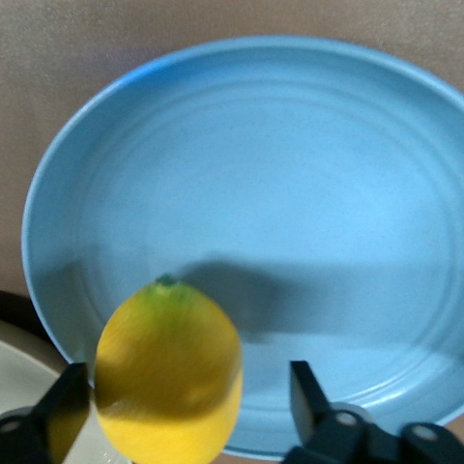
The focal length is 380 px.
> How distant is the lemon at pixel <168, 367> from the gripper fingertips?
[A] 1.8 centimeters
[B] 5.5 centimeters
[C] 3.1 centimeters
C
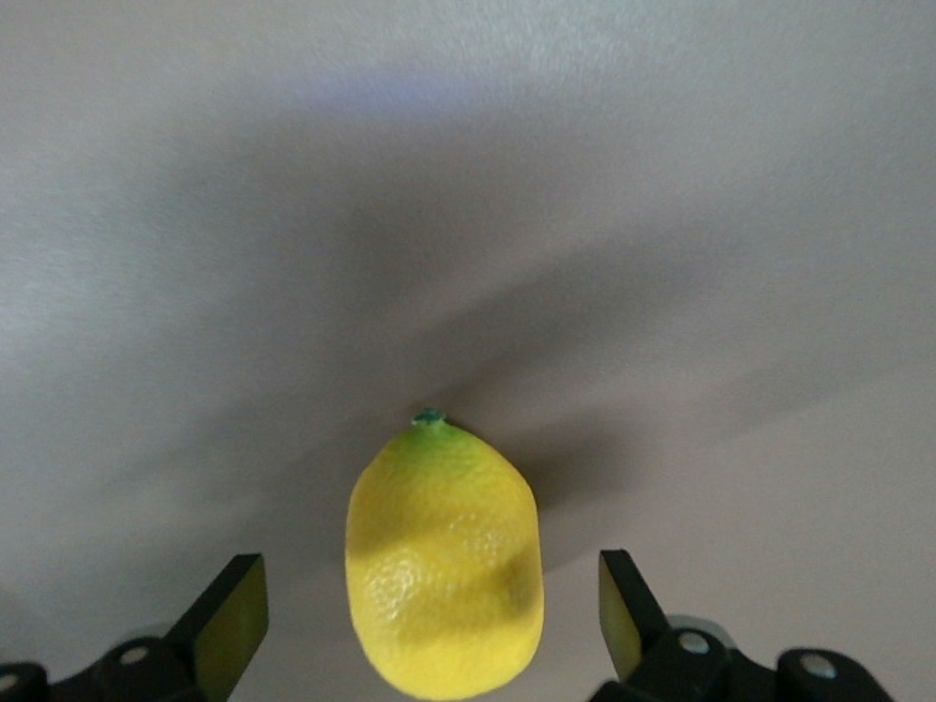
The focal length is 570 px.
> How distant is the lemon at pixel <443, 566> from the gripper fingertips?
1.2 centimeters
